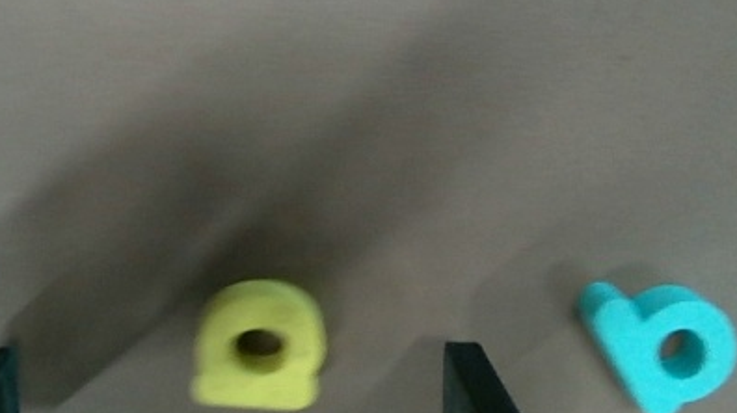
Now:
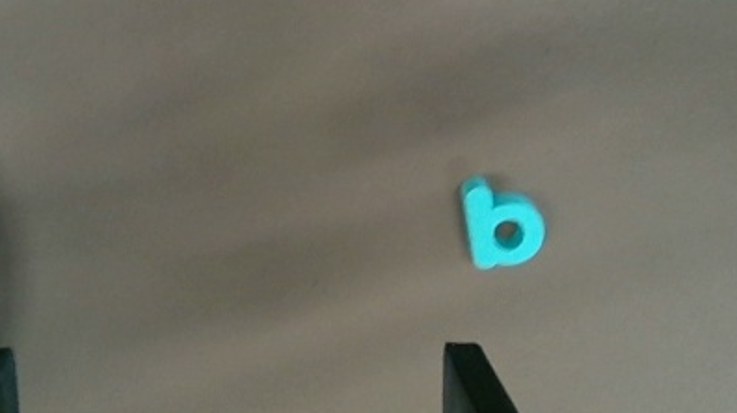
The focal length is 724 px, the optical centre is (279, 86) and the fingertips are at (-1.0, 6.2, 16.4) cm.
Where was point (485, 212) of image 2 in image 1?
[632, 331]
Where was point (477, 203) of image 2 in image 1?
[616, 323]
